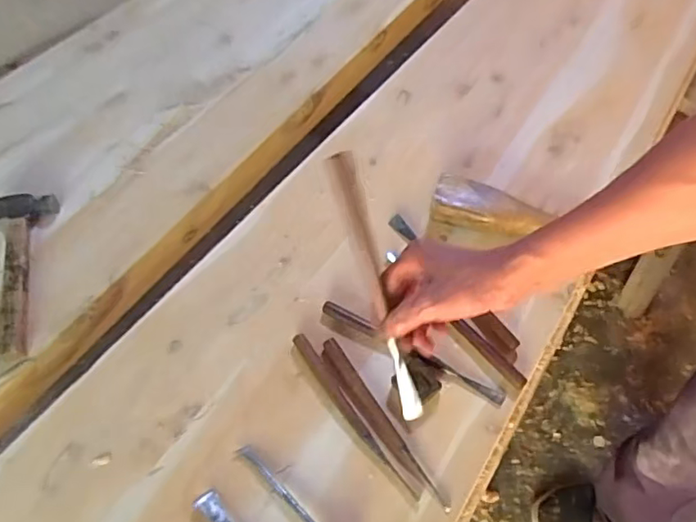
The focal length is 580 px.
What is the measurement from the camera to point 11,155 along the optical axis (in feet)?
3.220

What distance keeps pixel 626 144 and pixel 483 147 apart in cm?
24.4

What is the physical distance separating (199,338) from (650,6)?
104.2 cm

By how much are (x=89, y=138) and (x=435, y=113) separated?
56.0 cm

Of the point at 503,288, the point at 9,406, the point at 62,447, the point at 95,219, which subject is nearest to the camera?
the point at 503,288

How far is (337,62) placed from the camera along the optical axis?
106.7 cm

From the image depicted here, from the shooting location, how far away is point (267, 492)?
0.666 meters

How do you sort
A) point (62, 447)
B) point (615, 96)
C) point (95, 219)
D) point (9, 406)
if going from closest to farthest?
point (62, 447), point (9, 406), point (95, 219), point (615, 96)

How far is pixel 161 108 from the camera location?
100.0cm

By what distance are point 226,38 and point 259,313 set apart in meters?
0.546

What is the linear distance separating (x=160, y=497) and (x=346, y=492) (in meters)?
0.219

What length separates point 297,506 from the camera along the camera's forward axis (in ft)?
2.152

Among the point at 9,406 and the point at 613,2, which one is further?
the point at 613,2

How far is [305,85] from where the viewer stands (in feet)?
3.390

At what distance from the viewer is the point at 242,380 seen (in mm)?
743

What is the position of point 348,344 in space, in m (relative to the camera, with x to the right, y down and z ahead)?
(0.001, 0.109, 0.750)

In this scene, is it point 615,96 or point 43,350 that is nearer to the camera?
point 43,350

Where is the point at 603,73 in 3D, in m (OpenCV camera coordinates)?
(0.469, -0.343, 1.048)

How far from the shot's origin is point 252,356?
2.486 feet

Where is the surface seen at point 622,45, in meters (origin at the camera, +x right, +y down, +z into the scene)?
(0.520, -0.407, 1.083)

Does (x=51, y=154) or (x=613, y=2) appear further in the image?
(x=613, y=2)

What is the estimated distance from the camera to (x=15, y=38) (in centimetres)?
128.2

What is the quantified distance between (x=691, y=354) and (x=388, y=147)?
94.4cm
